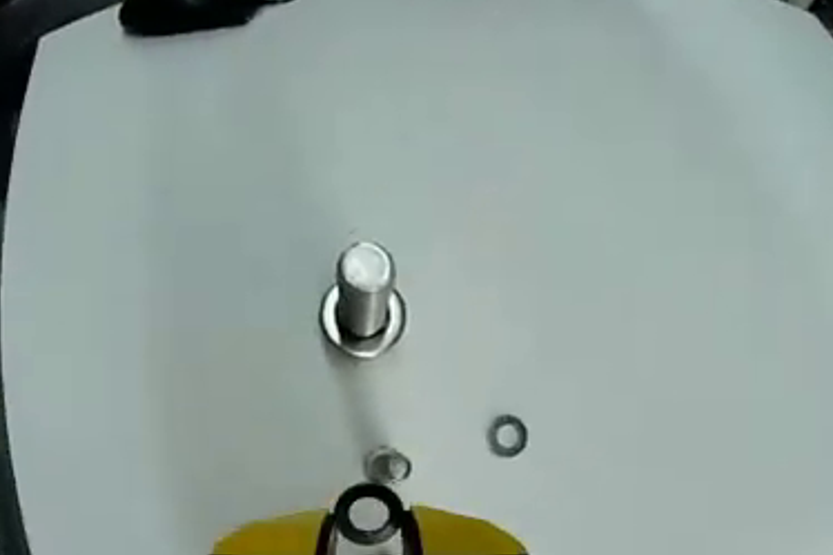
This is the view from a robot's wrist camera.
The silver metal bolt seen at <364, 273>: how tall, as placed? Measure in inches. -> 2.7
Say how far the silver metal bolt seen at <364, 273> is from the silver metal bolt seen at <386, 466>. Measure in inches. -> 3.6
